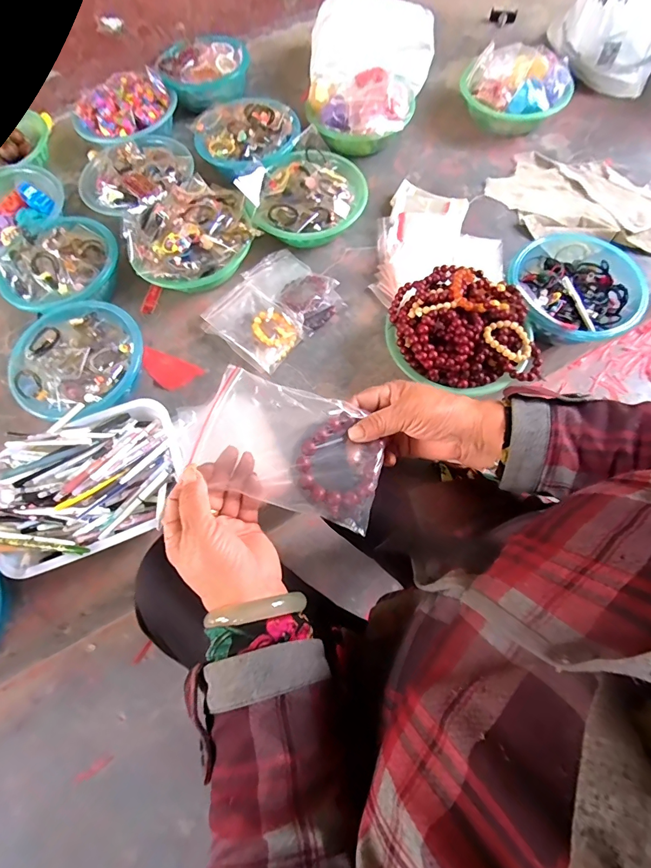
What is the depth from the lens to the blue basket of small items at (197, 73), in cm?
101.0
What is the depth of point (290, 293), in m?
0.771
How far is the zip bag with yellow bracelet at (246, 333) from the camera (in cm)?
77.1
